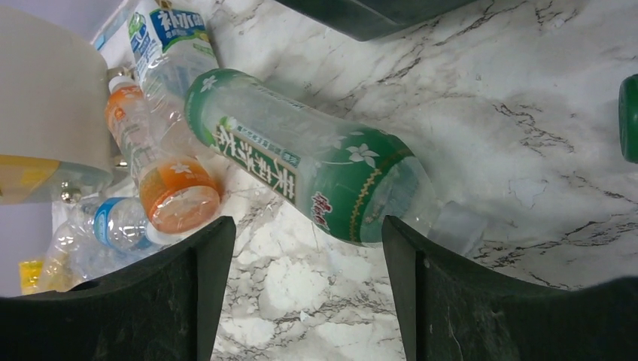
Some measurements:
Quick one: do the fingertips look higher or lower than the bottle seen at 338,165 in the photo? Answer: Lower
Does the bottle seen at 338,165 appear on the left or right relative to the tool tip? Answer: Right
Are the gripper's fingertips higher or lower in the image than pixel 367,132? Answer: Lower
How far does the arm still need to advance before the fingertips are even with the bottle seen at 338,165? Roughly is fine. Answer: 2 cm
